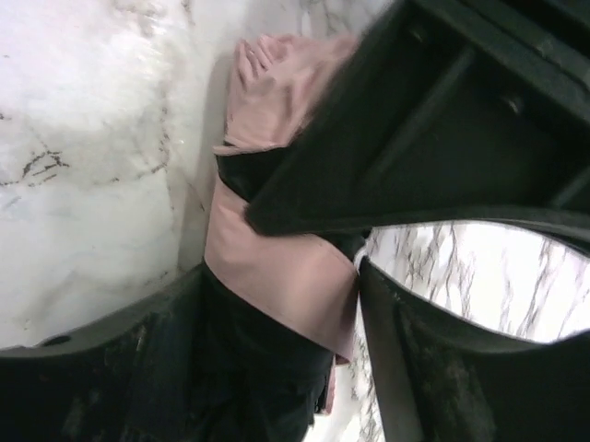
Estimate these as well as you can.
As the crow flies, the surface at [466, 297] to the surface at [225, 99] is 8.7 in.
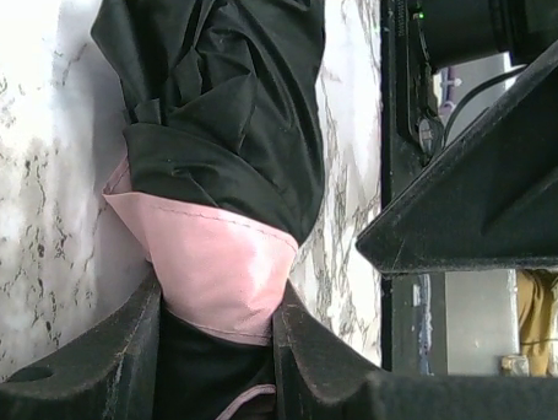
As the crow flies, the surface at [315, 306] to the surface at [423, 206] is 4.4 in.
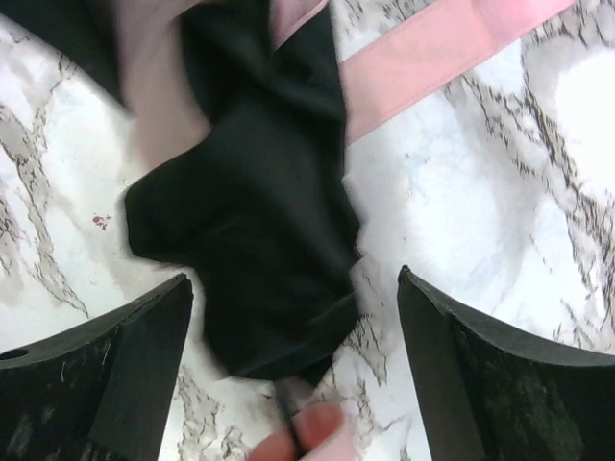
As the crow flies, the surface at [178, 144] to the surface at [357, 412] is 6.2 in.
